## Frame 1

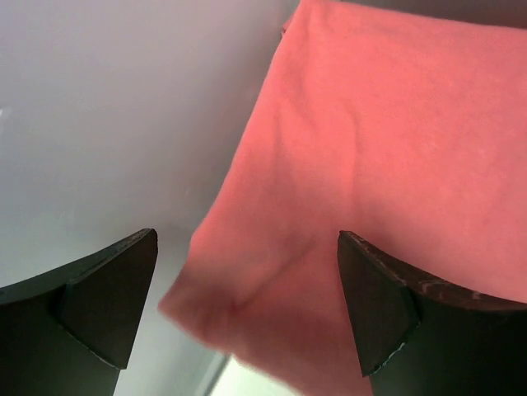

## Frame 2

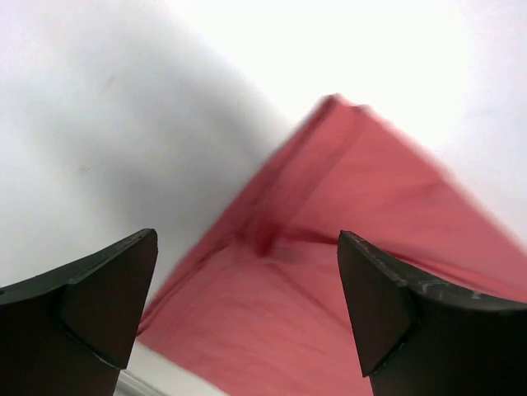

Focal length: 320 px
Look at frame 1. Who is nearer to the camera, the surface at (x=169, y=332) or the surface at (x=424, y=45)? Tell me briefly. Going with the surface at (x=424, y=45).
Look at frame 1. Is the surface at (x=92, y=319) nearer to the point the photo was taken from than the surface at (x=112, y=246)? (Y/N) Y.
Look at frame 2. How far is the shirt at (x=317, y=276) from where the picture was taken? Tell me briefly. Roughly 24.9 cm.
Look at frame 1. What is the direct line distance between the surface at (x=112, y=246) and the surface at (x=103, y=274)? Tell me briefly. approx 2.0 cm
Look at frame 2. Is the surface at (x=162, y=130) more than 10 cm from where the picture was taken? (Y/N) Y.
